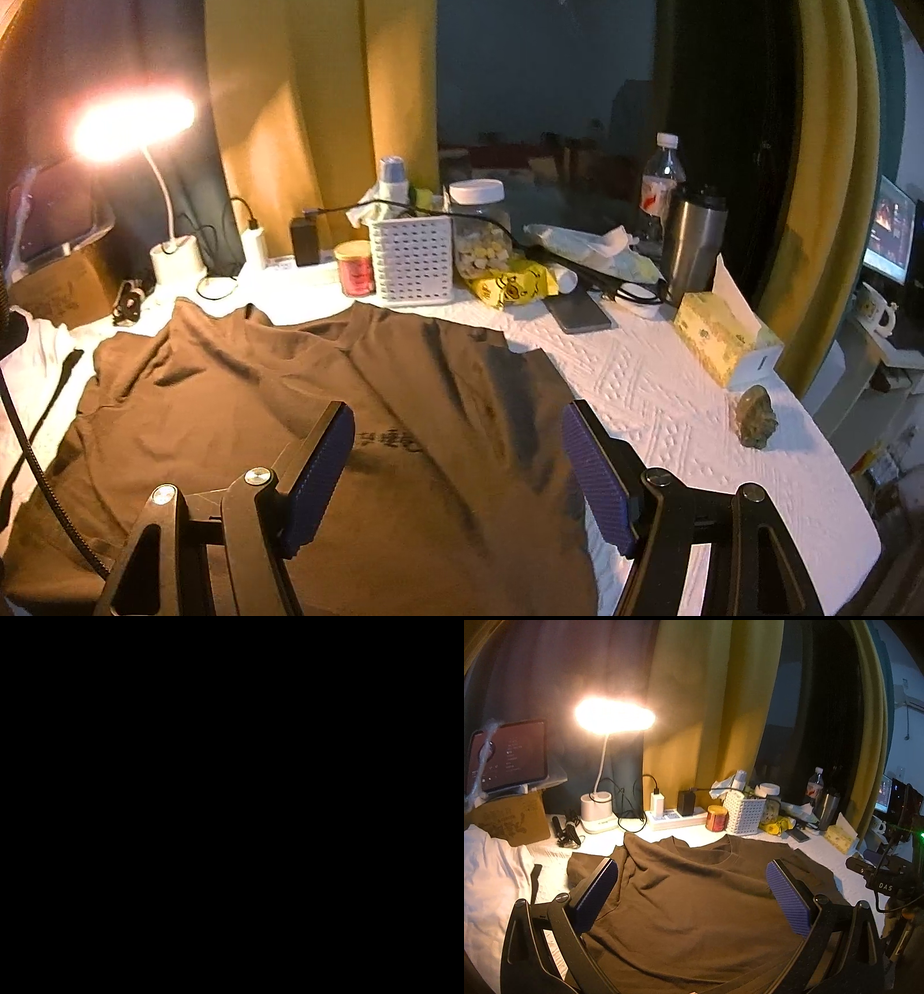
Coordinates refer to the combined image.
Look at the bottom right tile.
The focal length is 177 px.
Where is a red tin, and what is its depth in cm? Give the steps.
Position in the image: (716, 818)
Endpoints: (714, 832), (718, 805)
Span in the image = sqrt((718 - 714)^2 + (832 - 805)^2) = 27 px
Real span: about 7.8 cm
Depth = focal length * real span / span in the image = 177 * 7.8 / 27 = 51.1 cm
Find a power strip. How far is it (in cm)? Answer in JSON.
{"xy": [676, 818], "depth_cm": 49.5}
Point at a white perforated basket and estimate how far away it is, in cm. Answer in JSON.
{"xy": [744, 816], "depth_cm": 47.3}
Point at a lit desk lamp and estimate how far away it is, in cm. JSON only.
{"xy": [615, 716], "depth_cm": 27.1}
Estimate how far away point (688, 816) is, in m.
0.52
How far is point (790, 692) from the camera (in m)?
0.77
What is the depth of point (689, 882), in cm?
31.9
